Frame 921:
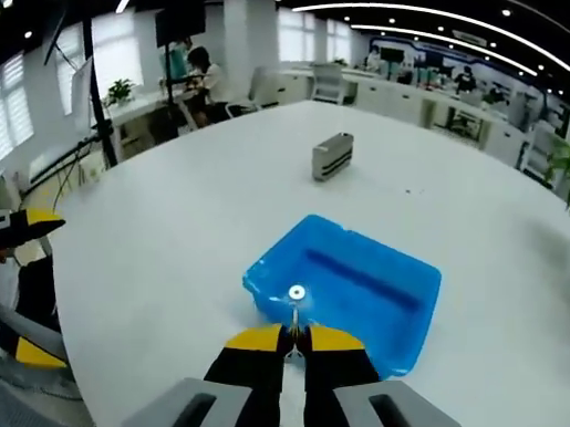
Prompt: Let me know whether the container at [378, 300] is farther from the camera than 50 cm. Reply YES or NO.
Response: NO.

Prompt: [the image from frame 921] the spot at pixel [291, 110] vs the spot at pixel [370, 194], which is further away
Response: spot at pixel [291, 110]

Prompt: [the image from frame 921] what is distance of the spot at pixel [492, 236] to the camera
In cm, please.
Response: 30.1

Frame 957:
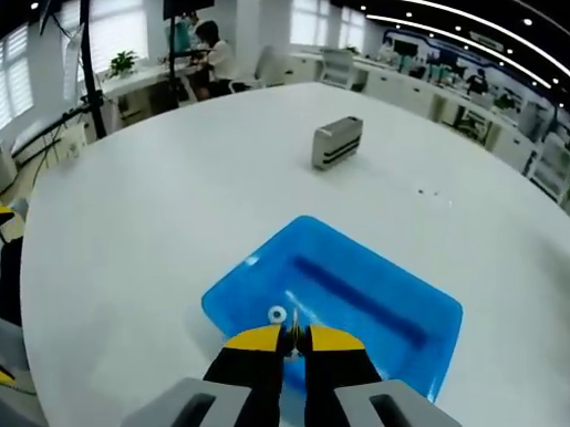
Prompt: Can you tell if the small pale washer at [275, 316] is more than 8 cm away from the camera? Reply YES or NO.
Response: YES.

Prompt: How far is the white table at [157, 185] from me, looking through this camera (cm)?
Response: 32.3

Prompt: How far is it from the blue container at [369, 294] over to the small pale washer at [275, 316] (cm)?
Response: 8.5

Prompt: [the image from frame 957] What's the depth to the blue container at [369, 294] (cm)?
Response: 19.5

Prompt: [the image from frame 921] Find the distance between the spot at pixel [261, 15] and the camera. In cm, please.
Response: 311.5

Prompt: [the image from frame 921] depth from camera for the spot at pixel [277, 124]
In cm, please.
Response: 74.4

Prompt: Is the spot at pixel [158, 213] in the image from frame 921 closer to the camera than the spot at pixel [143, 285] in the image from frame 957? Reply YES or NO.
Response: NO.

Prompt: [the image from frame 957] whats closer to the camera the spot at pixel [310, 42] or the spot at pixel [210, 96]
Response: spot at pixel [210, 96]

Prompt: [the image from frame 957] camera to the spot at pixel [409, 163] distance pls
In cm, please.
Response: 41.6

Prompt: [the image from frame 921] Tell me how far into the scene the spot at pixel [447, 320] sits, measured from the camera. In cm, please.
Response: 20.3

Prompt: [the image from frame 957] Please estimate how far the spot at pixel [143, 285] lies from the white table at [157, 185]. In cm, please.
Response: 17.9

